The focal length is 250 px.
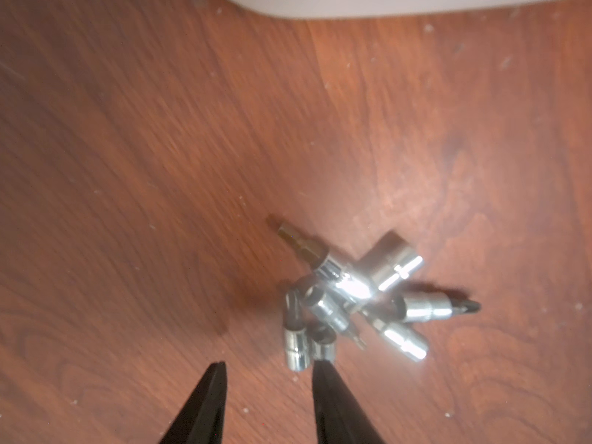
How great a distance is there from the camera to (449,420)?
0.452 ft

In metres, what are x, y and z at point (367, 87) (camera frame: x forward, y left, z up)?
(0.083, -0.023, 0.040)

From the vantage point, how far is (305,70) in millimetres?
80

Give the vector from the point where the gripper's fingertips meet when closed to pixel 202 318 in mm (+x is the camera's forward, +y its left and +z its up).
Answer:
(13, 33, 12)

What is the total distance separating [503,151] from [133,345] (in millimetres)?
168

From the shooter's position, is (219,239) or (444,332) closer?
(219,239)

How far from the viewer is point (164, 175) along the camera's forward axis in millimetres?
87

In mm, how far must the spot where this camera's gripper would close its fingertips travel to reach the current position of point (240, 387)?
41

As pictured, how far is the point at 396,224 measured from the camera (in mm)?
99

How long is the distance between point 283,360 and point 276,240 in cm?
5.8

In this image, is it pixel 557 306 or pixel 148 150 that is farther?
pixel 557 306

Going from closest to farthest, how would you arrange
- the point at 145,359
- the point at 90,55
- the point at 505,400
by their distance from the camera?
1. the point at 90,55
2. the point at 145,359
3. the point at 505,400

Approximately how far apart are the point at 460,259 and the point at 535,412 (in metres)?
0.10

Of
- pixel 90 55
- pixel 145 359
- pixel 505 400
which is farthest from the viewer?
pixel 505 400

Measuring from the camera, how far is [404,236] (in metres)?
0.10

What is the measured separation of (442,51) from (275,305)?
0.334 ft

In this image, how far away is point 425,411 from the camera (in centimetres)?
13.4

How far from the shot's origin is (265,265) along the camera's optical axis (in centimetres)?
10.0

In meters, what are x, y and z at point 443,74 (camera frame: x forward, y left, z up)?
(0.084, -0.046, 0.044)

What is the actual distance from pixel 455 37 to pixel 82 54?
11.6 cm

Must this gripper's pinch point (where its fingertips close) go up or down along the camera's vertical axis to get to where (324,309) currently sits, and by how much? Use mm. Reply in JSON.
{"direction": "up", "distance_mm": 20}

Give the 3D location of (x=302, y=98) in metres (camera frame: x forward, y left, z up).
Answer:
(0.083, -0.002, 0.038)

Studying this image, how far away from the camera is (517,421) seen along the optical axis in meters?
0.14

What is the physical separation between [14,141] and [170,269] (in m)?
0.07

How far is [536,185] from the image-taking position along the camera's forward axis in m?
0.10

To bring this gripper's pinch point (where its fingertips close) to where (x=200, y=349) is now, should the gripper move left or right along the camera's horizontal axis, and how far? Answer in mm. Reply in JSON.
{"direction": "left", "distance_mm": 36}
